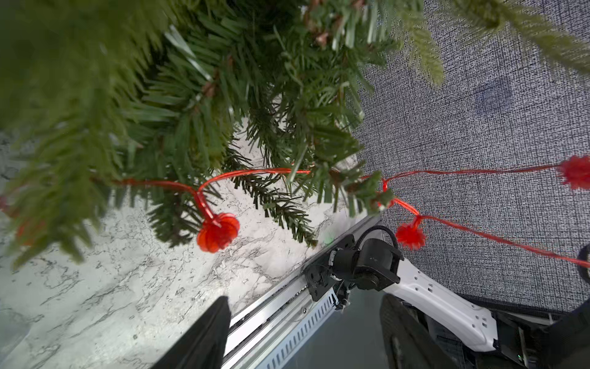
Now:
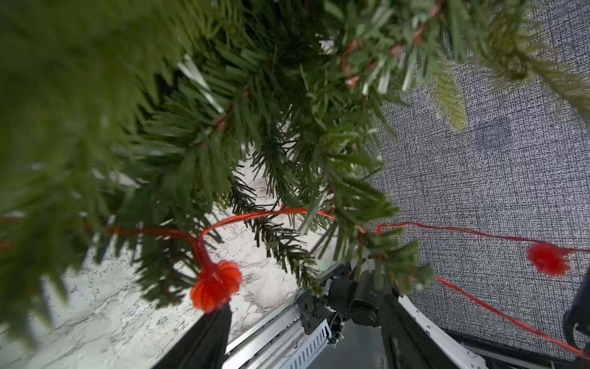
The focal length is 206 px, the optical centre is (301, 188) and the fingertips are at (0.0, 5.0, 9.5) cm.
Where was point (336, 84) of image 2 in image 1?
[308, 42]
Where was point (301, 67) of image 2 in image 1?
[275, 29]
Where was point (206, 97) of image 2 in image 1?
[193, 64]
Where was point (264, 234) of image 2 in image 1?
[262, 199]
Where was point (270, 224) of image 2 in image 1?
[266, 189]
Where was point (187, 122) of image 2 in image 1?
[179, 90]
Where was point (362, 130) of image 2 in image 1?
[337, 85]
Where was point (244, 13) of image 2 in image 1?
out of view
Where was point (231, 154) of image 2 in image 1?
[223, 122]
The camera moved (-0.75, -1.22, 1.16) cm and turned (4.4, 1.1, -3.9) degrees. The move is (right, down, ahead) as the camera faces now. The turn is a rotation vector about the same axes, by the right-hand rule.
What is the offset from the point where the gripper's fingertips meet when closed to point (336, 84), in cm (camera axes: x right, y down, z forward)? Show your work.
Same point in image 1: (308, 42)
Lens distortion: small
Corrected for the turn = (308, 42) rotated by (-4.4, -1.1, 3.9) degrees = (313, 65)
Disparity in x = 313 − 336 = -23 px
Pixels from centre = 313 − 301 = 12 px
Depth = (focal length × move right − pixels from centre × move ahead) ÷ disparity = (206 × (-0.75) − 12 × 1.16) ÷ (-23) = (-154.5 − 13.92) ÷ (-23) = -168.42 ÷ (-23) = 7.3 cm
Right of the camera ≈ 1.3 cm
Down from the camera ≈ -3.4 cm
Offset = (right, down, depth) − fingertips = (1.3, -3.4, 7.3) − (0.0, 5.0, 9.5) = (1.3, -8.4, -2.2) cm
Between the fingers? no
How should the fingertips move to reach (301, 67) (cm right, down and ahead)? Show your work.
Same point in image 1: (275, 29)
Lens distortion: small
Corrected for the turn = (275, 29) rotated by (-4.4, -1.1, 3.9) degrees = (282, 51)
Disparity in x = 282 − 301 = -19 px
Pixels from centre = 282 − 301 = -19 px
Depth = (focal length × move right − pixels from centre × move ahead) ÷ disparity = (206 × (-0.75) − (-19) × 1.16) ÷ (-19) = (-154.5 − (-22.04)) ÷ (-19) = -132.46 ÷ (-19) = 7.0 cm
Right of the camera ≈ 0.0 cm
Down from the camera ≈ -3.8 cm
Offset = (right, down, depth) − fingertips = (0.0, -3.8, 7.0) − (0.0, 5.0, 9.5) = (0.0, -8.8, -2.5) cm
Between the fingers? no
